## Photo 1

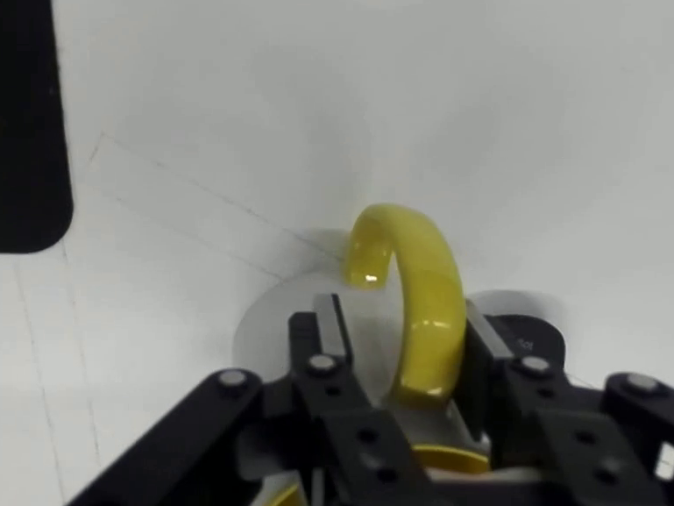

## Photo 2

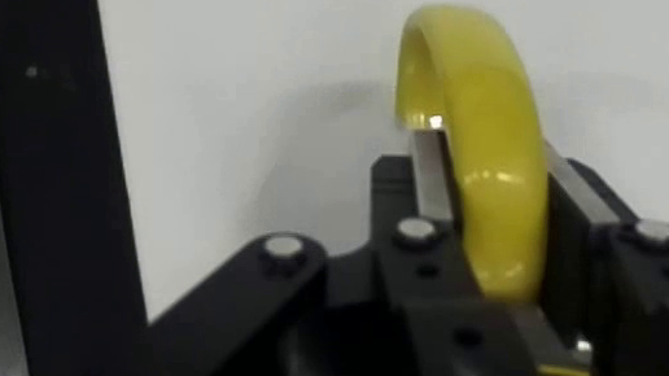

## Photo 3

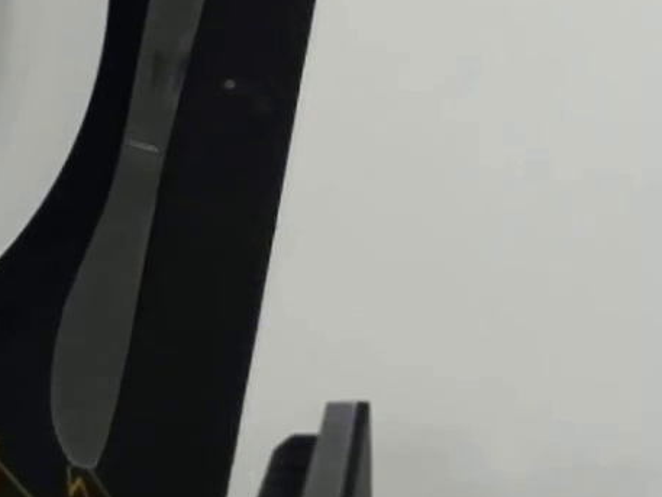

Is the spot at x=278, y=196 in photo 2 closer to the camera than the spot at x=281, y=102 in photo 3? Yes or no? Yes.
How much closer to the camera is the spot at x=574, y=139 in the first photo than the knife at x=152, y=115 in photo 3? 81mm.
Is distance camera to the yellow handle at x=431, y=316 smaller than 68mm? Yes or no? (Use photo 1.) No.
